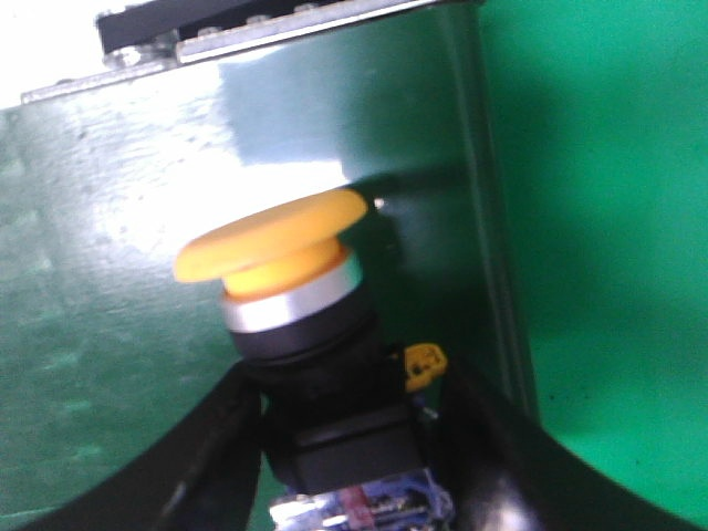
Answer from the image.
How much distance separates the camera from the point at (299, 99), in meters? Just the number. 0.150
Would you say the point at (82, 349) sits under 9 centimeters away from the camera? no
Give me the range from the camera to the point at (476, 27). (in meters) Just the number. 0.151
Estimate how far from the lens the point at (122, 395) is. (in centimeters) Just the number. 17.0
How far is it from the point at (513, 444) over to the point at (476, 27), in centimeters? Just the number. 11.7
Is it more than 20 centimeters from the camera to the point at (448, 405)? no
